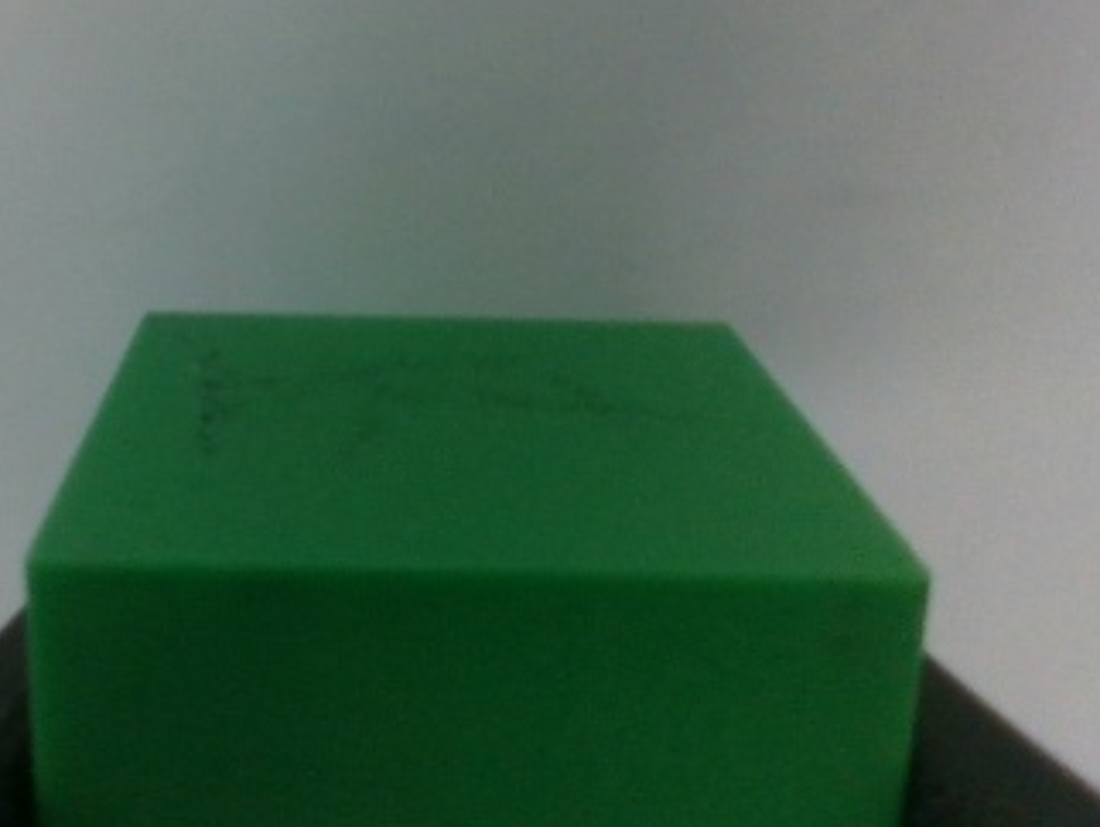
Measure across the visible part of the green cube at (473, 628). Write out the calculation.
Real span ≈ 5.3 cm
Opposite edges: (29, 628), (924, 628)
Apparent span = 924 - 29 = 895 px
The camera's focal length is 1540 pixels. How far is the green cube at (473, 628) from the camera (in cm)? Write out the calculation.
Distance = focal length · real span / apparent span = 1540 · 5.3 / 895 = 9.1 cm
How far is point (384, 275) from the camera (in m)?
0.172
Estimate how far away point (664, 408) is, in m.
0.118
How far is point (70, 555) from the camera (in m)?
0.090
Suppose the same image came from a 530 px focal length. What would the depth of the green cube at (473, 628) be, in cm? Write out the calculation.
Distance = focal length · real span / apparent span = 530 · 5.3 / 895 = 3.1 cm
